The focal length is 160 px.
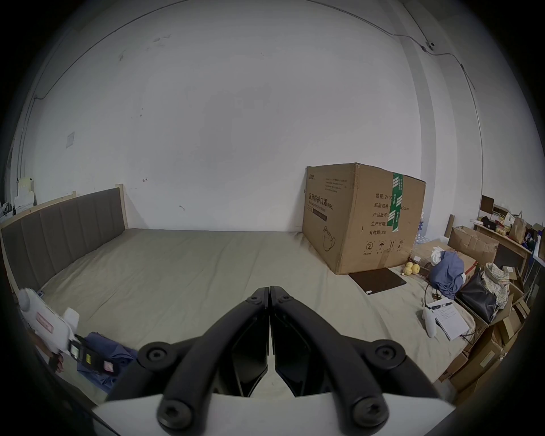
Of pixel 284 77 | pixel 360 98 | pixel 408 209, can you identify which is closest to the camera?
pixel 408 209

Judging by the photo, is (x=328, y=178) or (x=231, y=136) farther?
(x=231, y=136)

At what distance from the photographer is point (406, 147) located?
1.171 m

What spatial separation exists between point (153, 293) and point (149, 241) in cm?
56.9

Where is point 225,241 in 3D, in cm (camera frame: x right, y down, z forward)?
(-29.1, 14.3, 96.2)

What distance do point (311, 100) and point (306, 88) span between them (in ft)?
0.368

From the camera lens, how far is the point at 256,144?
1048 mm

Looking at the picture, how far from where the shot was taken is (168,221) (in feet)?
3.606

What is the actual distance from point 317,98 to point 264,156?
63.8 cm

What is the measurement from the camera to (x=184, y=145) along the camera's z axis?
97.5 centimetres

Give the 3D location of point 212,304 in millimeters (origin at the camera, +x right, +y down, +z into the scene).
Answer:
(-201, 285, 465)

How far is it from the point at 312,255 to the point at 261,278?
35.7 centimetres

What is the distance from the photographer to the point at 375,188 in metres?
0.586

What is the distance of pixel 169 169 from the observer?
1003mm

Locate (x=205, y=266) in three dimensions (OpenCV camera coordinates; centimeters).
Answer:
(-30.6, 22.0, 67.7)

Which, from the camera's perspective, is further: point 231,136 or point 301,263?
point 231,136

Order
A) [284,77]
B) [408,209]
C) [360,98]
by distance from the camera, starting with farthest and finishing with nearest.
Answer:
[360,98]
[284,77]
[408,209]

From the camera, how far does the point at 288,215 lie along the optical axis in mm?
1217

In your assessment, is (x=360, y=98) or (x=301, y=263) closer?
(x=301, y=263)

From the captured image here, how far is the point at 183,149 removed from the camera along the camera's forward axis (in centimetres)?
98.0

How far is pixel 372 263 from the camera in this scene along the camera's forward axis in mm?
690

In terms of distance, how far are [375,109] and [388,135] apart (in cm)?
27.1

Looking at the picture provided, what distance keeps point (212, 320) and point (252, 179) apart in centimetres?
91.7
